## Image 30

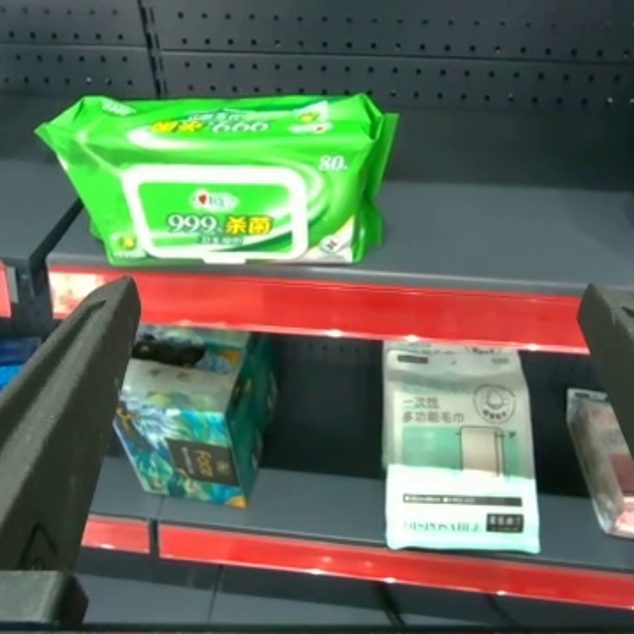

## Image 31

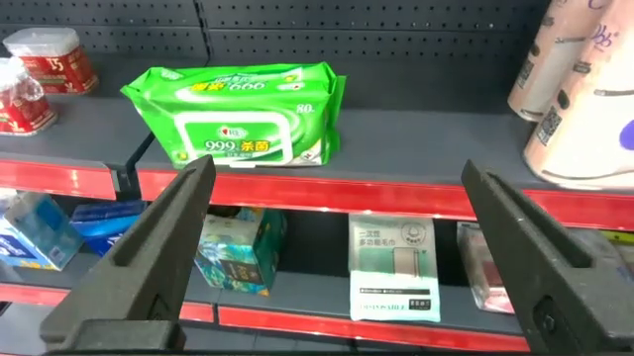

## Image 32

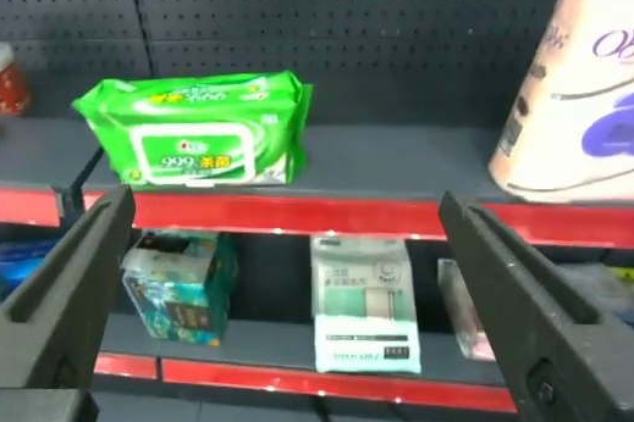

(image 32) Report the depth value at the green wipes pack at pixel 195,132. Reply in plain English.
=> Estimated at 36.1 cm.
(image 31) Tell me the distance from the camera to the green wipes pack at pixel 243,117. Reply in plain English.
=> About 31.0 cm from the camera.
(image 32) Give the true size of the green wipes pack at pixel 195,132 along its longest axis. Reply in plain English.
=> I'd guess 19.6 cm.
